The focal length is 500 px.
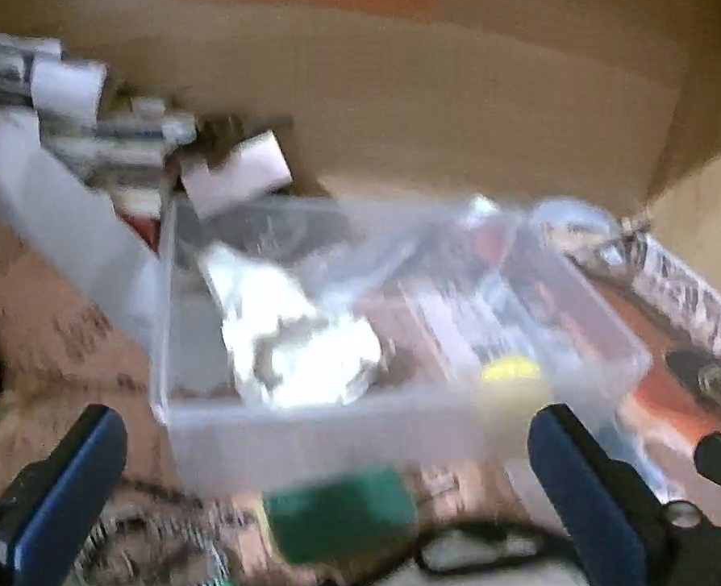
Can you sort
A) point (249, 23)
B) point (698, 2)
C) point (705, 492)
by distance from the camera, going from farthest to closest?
point (698, 2), point (249, 23), point (705, 492)

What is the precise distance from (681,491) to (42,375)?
15.86 inches

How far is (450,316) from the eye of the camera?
0.371 meters

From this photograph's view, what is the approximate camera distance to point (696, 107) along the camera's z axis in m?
0.424

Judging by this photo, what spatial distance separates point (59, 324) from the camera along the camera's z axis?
22.9 centimetres

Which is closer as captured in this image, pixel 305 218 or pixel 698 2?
pixel 305 218

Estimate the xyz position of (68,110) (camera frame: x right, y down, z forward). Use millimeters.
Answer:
(-159, -99, 223)

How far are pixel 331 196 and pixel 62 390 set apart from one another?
282 millimetres

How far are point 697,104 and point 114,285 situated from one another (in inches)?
22.68

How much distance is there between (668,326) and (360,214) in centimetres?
32.9

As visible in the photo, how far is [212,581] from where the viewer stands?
185mm

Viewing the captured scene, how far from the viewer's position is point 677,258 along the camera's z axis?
1.564 ft

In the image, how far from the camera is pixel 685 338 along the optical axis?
40.8cm

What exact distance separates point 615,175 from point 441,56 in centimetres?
25.7

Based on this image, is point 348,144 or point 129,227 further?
point 348,144

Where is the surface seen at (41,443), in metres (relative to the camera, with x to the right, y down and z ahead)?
(-0.168, 0.083, 0.216)

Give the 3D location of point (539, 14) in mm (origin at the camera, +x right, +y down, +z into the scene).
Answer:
(162, -242, 369)

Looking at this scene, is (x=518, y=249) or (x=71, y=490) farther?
(x=518, y=249)

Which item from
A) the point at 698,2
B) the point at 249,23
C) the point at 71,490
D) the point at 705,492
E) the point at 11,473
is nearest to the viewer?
the point at 71,490

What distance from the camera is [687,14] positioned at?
38.3 cm

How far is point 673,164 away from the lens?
0.471 metres

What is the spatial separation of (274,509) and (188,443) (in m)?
0.046

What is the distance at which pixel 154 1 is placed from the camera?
0.298 meters
